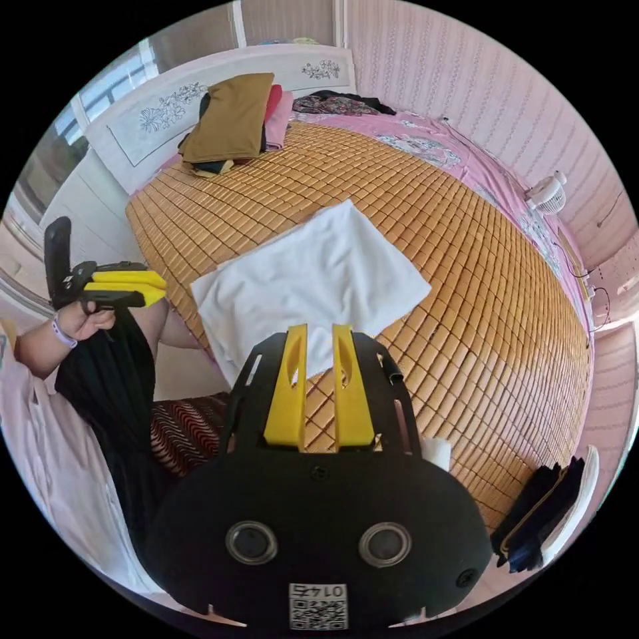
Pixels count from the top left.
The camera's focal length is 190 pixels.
1. Work out how far the point at <237, 481> is from the camera's viewpoint. Round it.
0.04 m
2. Which is nearer in depth, the point at <434, 317> or the point at <188, 225>?
the point at <434, 317>
3. Estimate how far from the lens the point at <449, 235> is. Round it.
0.33 m
4. The point at <188, 225> is how far from the point at <237, 481>? Round it.
0.51 m
5. The point at <438, 293> closer than 0.12 m to the lens?
no
